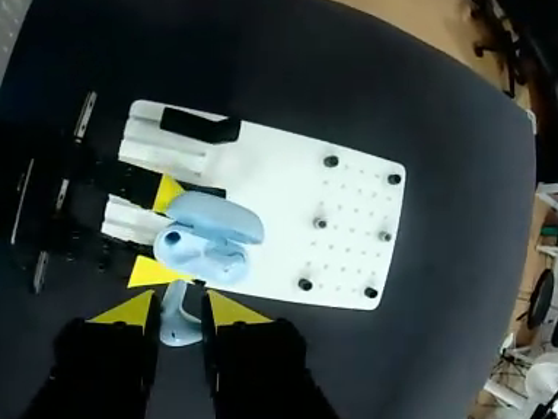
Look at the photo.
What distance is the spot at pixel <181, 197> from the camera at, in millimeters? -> 135 mm
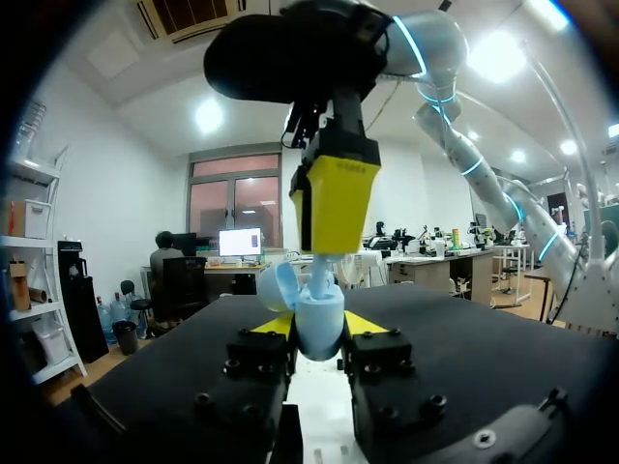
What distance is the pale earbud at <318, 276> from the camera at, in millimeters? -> 94 mm
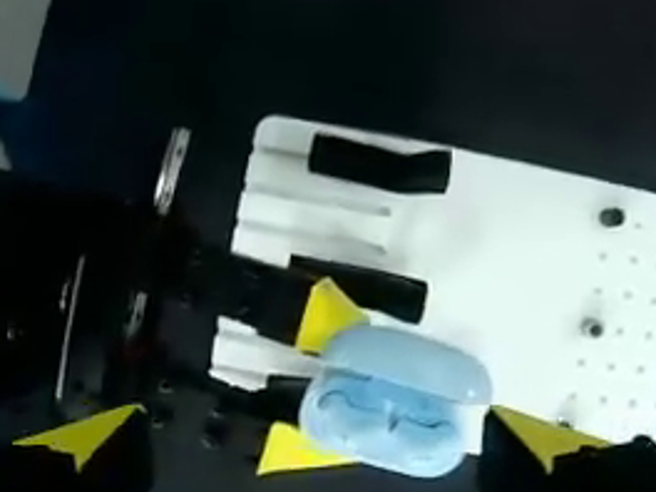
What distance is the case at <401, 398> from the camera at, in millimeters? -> 139 mm
